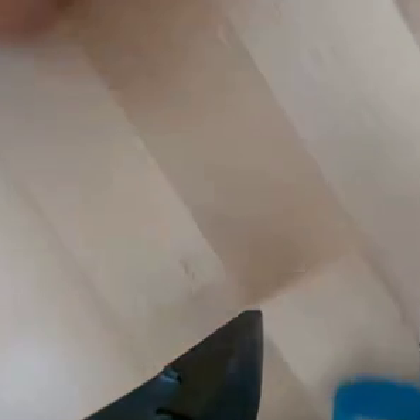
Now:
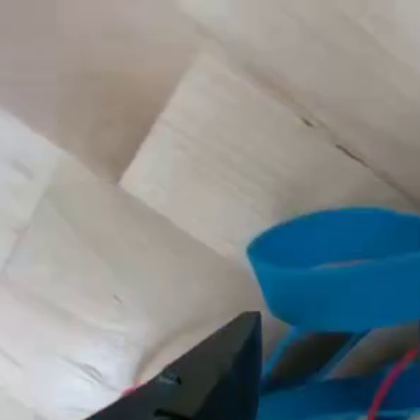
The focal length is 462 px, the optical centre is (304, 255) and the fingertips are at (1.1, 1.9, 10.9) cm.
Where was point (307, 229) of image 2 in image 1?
[377, 391]
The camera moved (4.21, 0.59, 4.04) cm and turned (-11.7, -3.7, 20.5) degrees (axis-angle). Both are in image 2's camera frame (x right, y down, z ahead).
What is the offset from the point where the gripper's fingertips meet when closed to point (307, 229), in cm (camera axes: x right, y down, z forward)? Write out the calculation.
Match in image 1: (377, 391)
Lens distortion: small
Corrected for the turn = (377, 391) rotated by (11.7, 3.7, -20.5) degrees = (431, 258)
Parallax in x = 431 - 307 = 124 px
Pixels from centre = 431 - 304 = 127 px
Depth = (focal length * move right - pixels from centre * move ahead) / parallax = (462 * 4.21 - 127 * 4.04) / 124 = (1945.02 - 513.08) / 124 = 1431.94 / 124 = 11.5 cm
Right of the camera = (x - centre x) * depth / focal length = (307 - 304) * 11.5 / 462 = 0.1 cm
Down from the camera = (y - centre y) * depth / focal length = (229 - 255) * 11.5 / 462 = -0.6 cm
Offset = (right, down, depth) - fingertips = (0.1, -0.6, 11.5) - (1.1, 1.9, 10.9) = (-1.0, -2.5, 0.6) cm
Would the fingertips close on that exact spot? no
